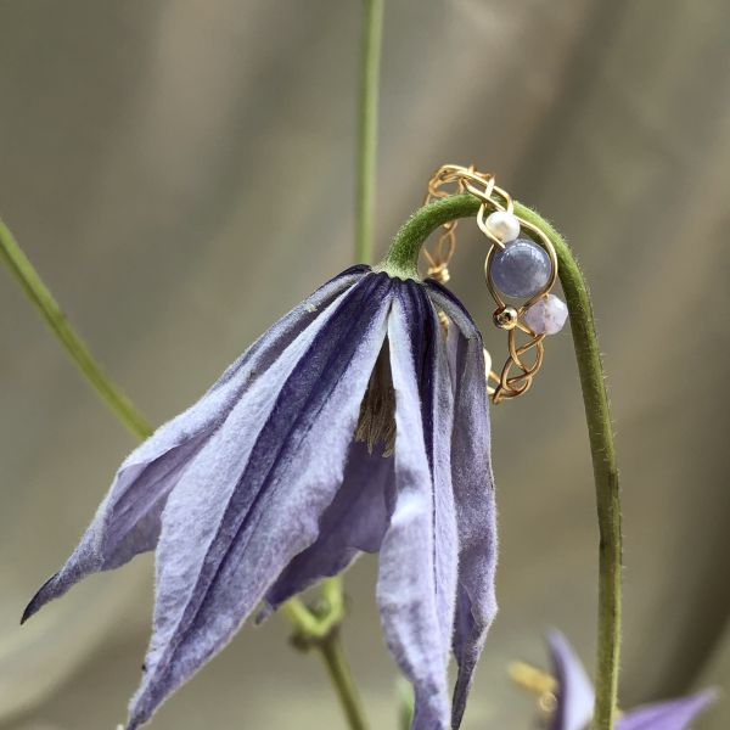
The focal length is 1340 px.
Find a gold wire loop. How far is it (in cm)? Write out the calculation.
Position in the image: (504, 313)
Edge pixels: (455, 164), (526, 391)
Size in pixels = √((526 - 455)² + (391 - 164)²) = 238 px
Actual size ≈ 2.2 cm
Depth = focal length × actual size / size in pixels = 1340 × 2.2 / 238 = 12.4 cm
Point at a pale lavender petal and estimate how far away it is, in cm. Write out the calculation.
Position in the image: (257, 489)
Edge pixels: (129, 726), (381, 274)
Size in pixels = √((381 - 129)² + (726 - 274)²) = 518 px
Actual size ≈ 4.1 cm
Depth = focal length × actual size / size in pixels = 1340 × 4.1 / 518 = 10.6 cm
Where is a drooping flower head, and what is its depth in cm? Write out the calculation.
Position in the image: (319, 489)
Edge pixels: (23, 617), (483, 369)
Size in pixels = √((483 - 23)² + (617 - 369)²) = 523 px
Actual size ≈ 4.3 cm
Depth = focal length × actual size / size in pixels = 1340 × 4.3 / 523 = 11.0 cm
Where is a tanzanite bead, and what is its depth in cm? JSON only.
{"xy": [521, 269], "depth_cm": 11.3}
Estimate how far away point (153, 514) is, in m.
0.12
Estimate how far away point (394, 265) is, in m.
0.12
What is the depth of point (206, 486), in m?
0.11
